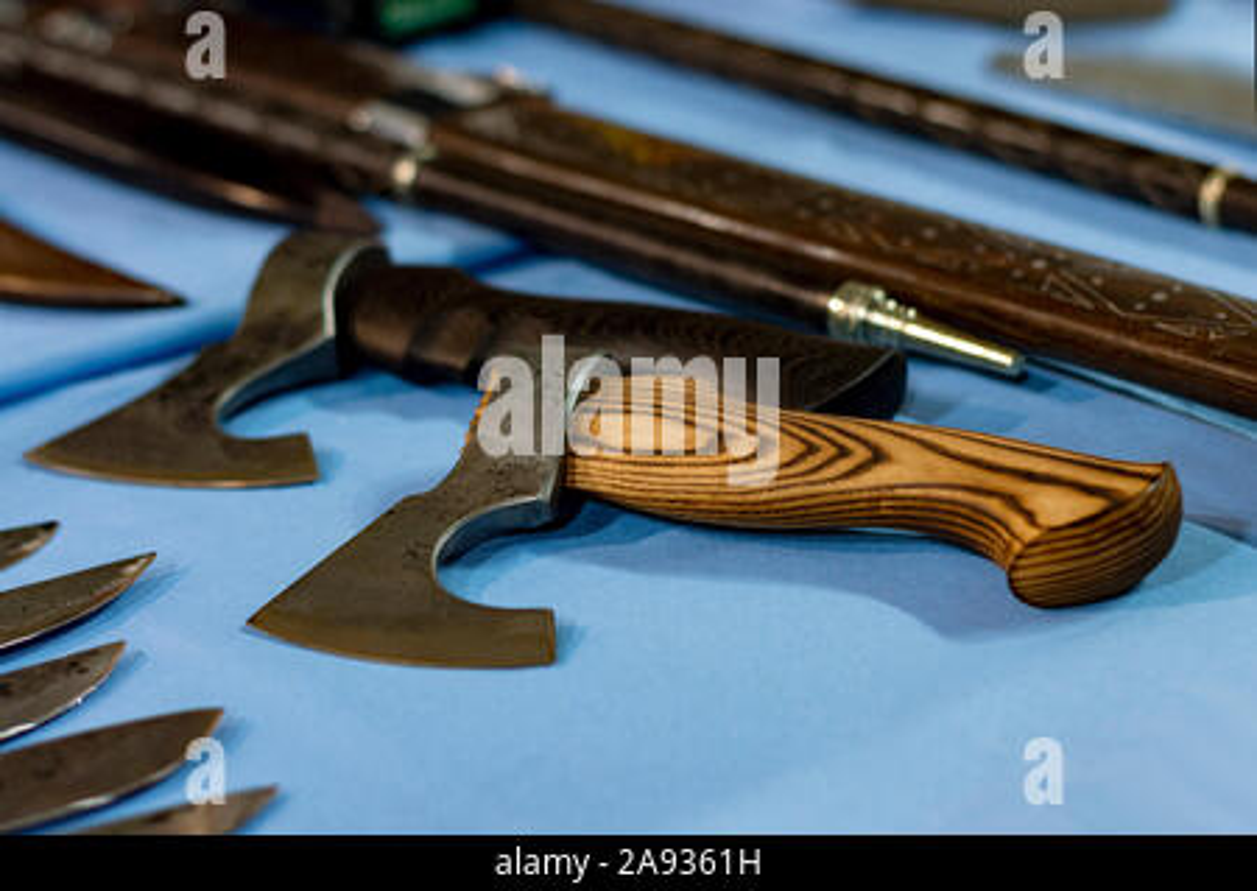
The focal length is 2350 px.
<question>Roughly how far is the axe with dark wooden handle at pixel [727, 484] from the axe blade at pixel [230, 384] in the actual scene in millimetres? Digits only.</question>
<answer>190</answer>
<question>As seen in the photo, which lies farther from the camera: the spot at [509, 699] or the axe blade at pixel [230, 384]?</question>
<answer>axe blade at pixel [230, 384]</answer>
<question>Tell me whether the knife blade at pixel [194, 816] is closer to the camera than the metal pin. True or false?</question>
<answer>True.</answer>
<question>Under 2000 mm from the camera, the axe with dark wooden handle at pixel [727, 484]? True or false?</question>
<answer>True.</answer>
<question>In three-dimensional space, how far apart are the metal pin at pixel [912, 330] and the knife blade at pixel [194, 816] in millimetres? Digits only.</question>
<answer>302</answer>
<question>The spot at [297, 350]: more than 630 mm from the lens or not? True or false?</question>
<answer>True.</answer>
